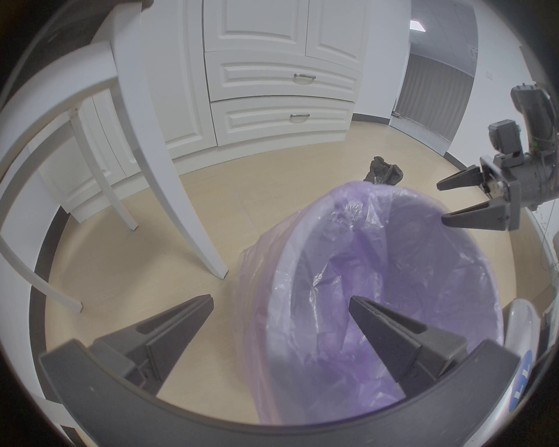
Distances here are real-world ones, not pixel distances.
How far off is pixel <215, 122> from pixel <180, 229>? -> approx. 51.5cm
From this vantage point, how far off is pixel <180, 229>? -> approx. 17.5cm
I'm wondering how far pixel <244, 240> is from pixel <175, 248>. -> approx. 19.0cm
